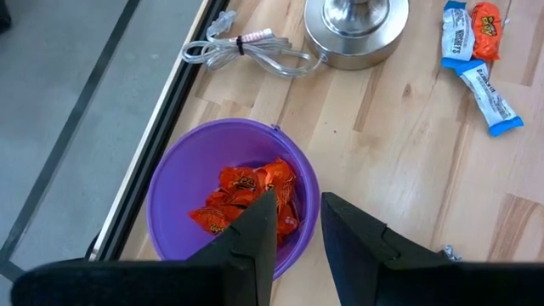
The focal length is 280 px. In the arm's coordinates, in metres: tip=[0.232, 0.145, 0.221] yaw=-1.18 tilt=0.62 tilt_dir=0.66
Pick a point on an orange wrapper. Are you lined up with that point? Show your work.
Orange wrapper: at (486, 28)
Spot straight below the gripper: (320, 217)
Offset right in the image: about 0.202 m
Offset up in the image: about 0.212 m
Image right, in the arm's axes = (cos(yaw), sin(yaw)) = (cos(-1.18), sin(-1.18)) = (0.381, -0.925)
Image up, in the arm's axes = (-sin(yaw), cos(yaw)) = (0.925, 0.381)
Move = offset right * image right + offset up * image up = 0.202 * (0.381, -0.925) + 0.212 * (0.925, 0.381) = (0.273, -0.106) m
New position = tip + move = (0.232, 0.145) + (0.273, -0.106) = (0.505, 0.039) m
Length of the move = sqrt(0.273^2 + (-0.106)^2) = 0.293 m
Lined up (within 0.02 m)? 0.293 >= 0.02, so no
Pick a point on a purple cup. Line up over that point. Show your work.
Purple cup: at (229, 141)
Spot straight below the gripper: (320, 217)
Offset right in the image: about -0.085 m
Offset up in the image: about 0.074 m
Image right, in the arm's axes = (cos(yaw), sin(yaw)) = (cos(-1.18), sin(-1.18)) = (0.381, -0.925)
Image up, in the arm's axes = (-sin(yaw), cos(yaw)) = (0.925, 0.381)
Move = offset right * image right + offset up * image up = -0.085 * (0.381, -0.925) + 0.074 * (0.925, 0.381) = (0.036, 0.107) m
New position = tip + move = (0.232, 0.145) + (0.036, 0.107) = (0.268, 0.252) m
Length of the move = sqrt(0.036^2 + 0.107^2) = 0.113 m
Lined up already (within 0.02 m)? 0.113 >= 0.02, so no
